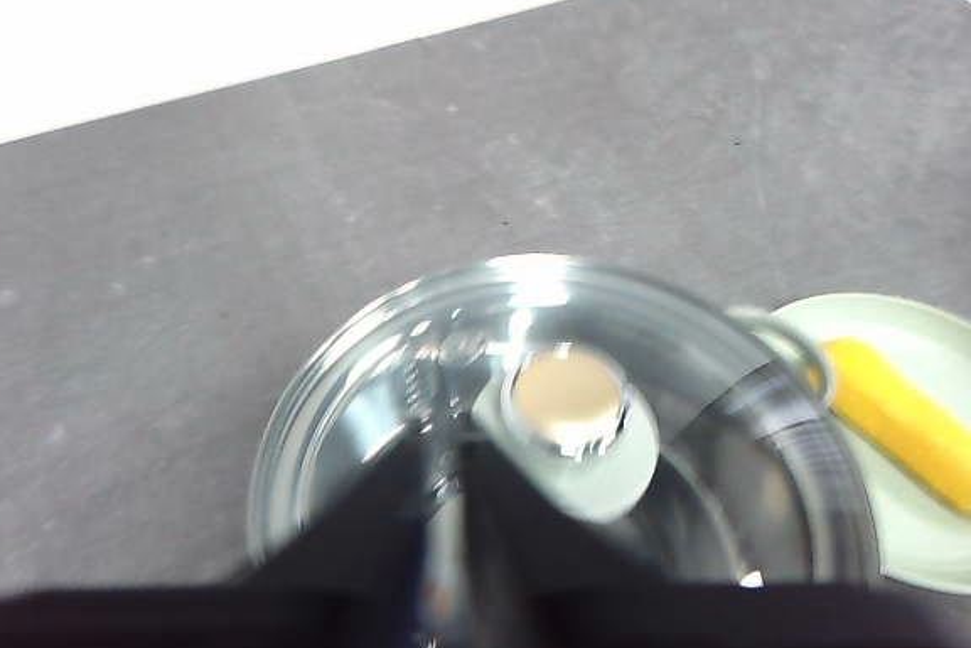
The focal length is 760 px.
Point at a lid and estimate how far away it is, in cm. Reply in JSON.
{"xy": [646, 412], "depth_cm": 28.8}
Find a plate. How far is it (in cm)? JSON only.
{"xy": [924, 539], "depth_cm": 42.5}
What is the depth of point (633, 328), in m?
0.381
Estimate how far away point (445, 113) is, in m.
0.718
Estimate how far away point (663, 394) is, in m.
0.386
